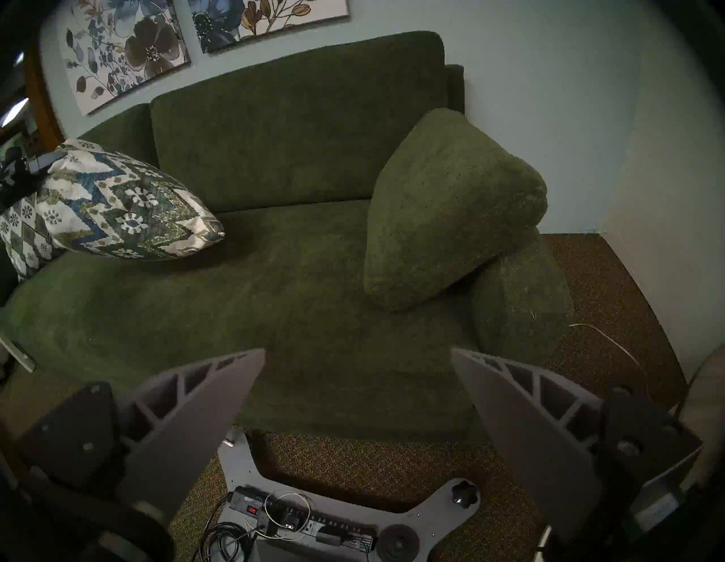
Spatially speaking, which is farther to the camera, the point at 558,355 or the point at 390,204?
the point at 558,355

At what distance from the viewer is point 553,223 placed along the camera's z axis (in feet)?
4.348

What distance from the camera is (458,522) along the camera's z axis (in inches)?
21.49

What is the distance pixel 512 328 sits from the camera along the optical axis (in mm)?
349

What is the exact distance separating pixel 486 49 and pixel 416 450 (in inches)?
54.72

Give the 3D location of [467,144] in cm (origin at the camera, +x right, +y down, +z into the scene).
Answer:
(16.0, -19.7, 38.3)

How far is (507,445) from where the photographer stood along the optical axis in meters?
0.074

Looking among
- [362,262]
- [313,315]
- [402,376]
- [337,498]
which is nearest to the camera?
[402,376]

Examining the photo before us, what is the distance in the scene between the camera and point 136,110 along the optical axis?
0.847 metres

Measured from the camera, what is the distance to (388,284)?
15.97 inches

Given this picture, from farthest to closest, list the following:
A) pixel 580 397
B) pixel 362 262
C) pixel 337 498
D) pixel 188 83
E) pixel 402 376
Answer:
pixel 188 83, pixel 337 498, pixel 362 262, pixel 402 376, pixel 580 397

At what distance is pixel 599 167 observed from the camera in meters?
1.079

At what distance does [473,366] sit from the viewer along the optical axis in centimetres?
9.3

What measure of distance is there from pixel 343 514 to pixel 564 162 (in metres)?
1.551

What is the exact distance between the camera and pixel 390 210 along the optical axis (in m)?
0.453

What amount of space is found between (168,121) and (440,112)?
0.888m

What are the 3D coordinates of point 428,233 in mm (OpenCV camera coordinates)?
(94, -60, 363)

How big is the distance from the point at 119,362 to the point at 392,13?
4.476ft

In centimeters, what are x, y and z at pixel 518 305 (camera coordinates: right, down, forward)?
(20.8, 3.5, 34.3)

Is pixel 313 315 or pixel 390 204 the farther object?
pixel 313 315

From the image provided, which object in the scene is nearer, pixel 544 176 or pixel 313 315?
pixel 313 315

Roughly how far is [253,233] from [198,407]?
0.761 metres

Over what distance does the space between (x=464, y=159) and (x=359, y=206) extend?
0.463 m
